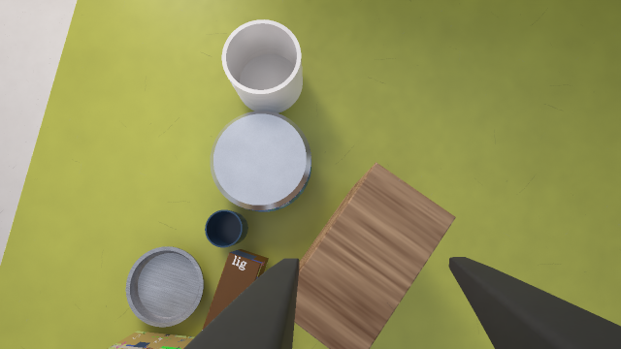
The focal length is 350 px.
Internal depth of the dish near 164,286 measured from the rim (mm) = 8
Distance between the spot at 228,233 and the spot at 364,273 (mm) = 162
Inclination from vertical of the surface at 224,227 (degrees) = 90
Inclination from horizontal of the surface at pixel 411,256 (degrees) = 0
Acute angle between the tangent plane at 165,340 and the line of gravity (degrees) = 0
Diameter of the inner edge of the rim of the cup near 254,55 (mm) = 58
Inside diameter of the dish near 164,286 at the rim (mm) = 59
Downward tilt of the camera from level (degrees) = 81
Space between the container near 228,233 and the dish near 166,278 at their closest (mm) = 24
